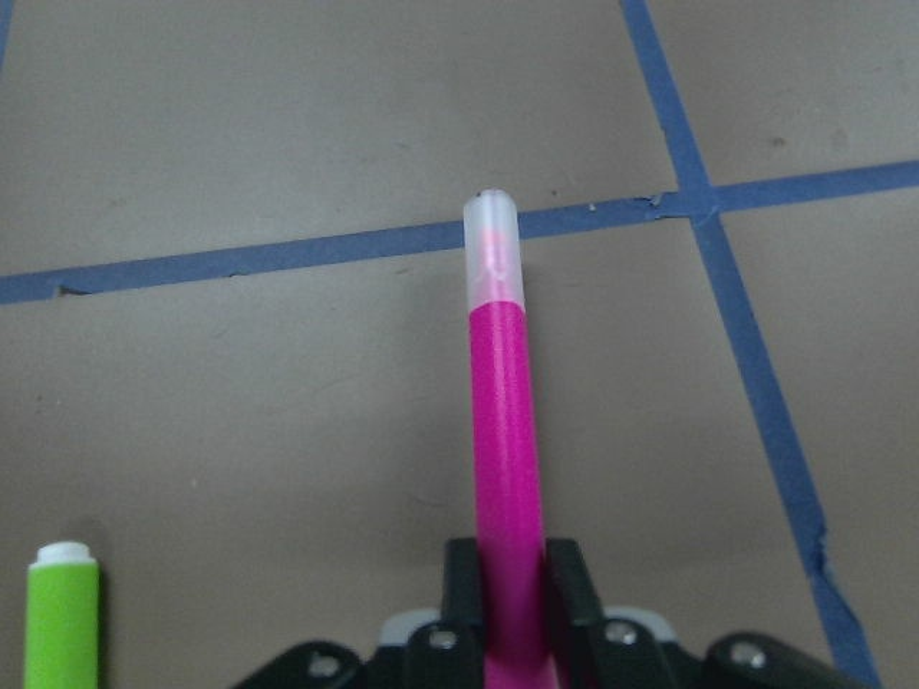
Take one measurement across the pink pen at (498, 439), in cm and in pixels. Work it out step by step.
Real size: about 1.5 cm
Opposite edges: (474, 441), (534, 438)
Apparent size = sqrt((534 - 474)^2 + (441 - 438)^2) = 60 px
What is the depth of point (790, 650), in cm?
10.7
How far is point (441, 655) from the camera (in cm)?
11.0
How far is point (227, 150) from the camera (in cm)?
22.8
